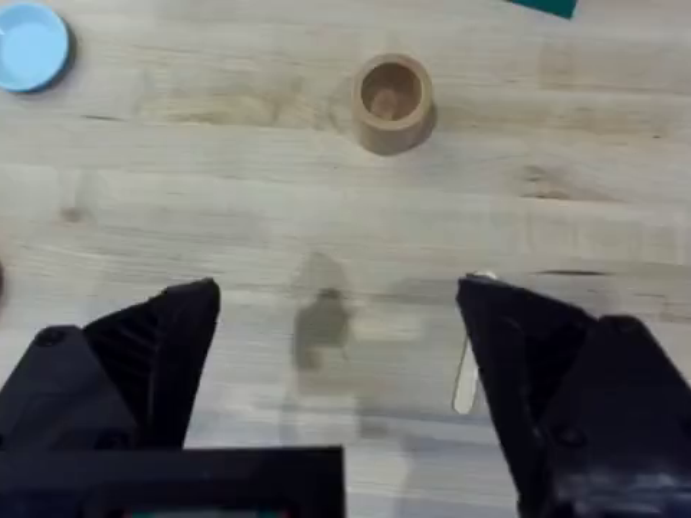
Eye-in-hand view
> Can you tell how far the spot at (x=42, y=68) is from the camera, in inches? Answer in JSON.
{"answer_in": 17.2}
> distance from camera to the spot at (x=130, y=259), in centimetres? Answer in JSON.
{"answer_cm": 42.2}
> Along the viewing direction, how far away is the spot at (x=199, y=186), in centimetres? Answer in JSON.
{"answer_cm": 42.8}
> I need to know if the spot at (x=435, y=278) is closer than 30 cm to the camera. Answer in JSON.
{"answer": false}
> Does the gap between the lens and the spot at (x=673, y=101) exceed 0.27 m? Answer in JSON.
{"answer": true}
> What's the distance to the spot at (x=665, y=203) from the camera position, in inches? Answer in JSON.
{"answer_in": 16.5}
